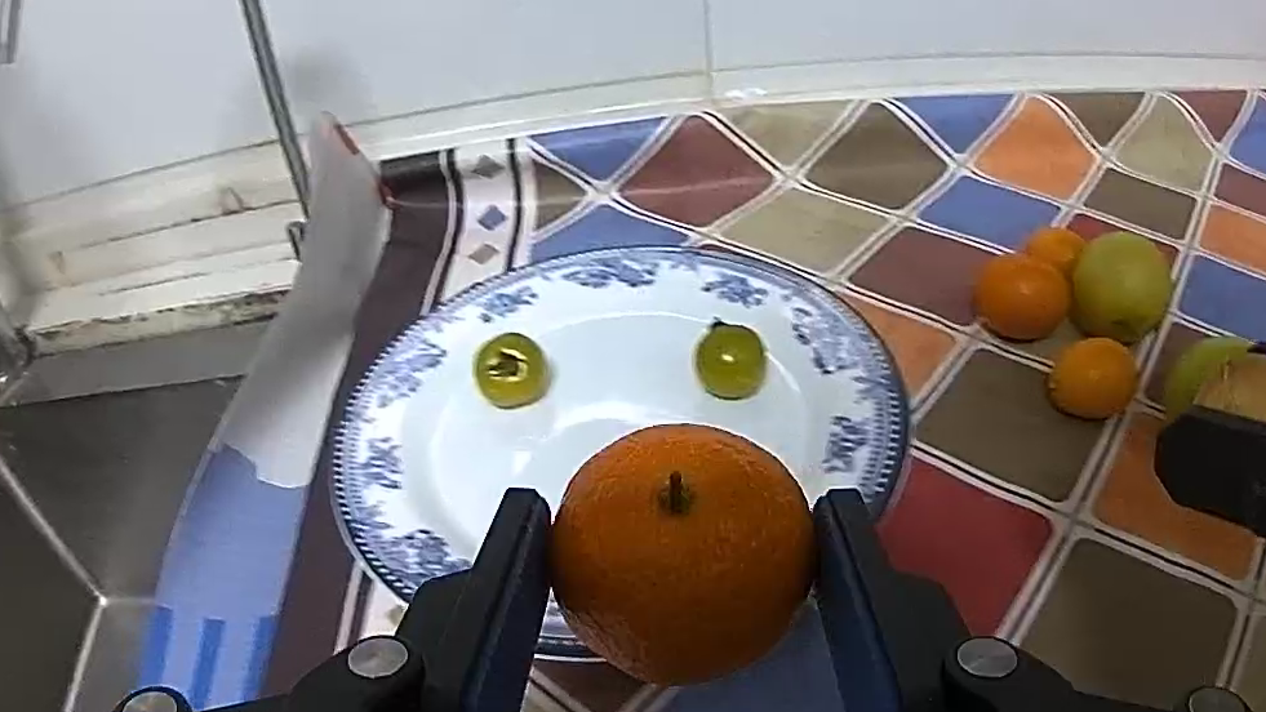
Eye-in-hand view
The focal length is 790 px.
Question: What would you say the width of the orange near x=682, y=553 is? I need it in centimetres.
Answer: Looks like 3.8 centimetres.

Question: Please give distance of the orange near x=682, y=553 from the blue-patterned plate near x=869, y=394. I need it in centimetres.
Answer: Around 20.6 centimetres.

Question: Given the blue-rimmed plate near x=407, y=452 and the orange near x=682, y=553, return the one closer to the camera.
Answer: The orange sits closer.

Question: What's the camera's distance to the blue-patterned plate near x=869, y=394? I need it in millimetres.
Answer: Roughly 294 millimetres.

